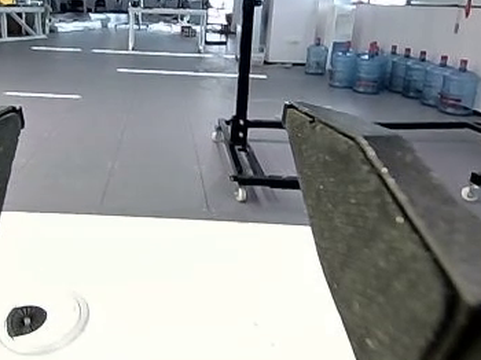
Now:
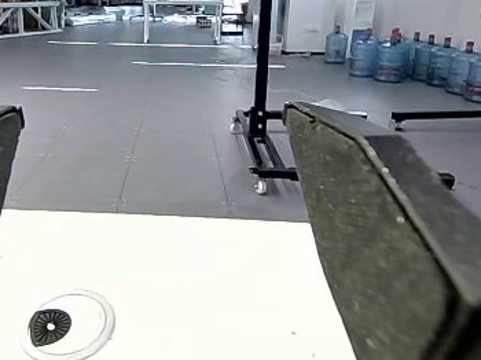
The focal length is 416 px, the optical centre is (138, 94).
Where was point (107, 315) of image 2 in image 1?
[82, 309]
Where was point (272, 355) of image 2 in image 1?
[240, 346]
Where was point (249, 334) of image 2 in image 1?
[218, 328]
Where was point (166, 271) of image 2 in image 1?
[142, 269]
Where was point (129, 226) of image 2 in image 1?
[108, 227]
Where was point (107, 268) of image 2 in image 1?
[85, 267]
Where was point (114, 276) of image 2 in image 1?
[92, 274]
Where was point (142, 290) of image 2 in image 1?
[118, 287]
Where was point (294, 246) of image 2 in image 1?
[265, 246]
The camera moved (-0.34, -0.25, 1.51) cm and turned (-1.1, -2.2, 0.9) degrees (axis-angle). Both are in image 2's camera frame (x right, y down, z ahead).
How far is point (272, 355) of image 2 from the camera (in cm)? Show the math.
Same point in image 1: (240, 346)
Lens distortion: small
Corrected for the turn = (240, 346) rotated by (1.1, 2.2, -0.9) degrees = (260, 336)
Disparity in y = 336 − 355 = -19 px
Pixels from centre = 336 − 94 = 242 px
Depth = (focal length × move down − pixels from centre × move ahead) ÷ disparity = (416 × (-0.25) − 242 × 1.51) ÷ (-19) = (-104 − 365.42) ÷ (-19) = -469.42 ÷ (-19) = 24.7 cm
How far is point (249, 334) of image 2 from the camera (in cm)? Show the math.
Same point in image 1: (218, 328)
Lens distortion: small
Corrected for the turn = (218, 328) rotated by (1.1, 2.2, -0.9) degrees = (237, 318)
Disparity in y = 318 − 334 = -16 px
Pixels from centre = 318 − 94 = 224 px
Depth = (focal length × move down − pixels from centre × move ahead) ÷ disparity = (416 × (-0.25) − 224 × 1.51) ÷ (-16) = (-104 − 338.24) ÷ (-16) = -442.24 ÷ (-16) = 27.6 cm
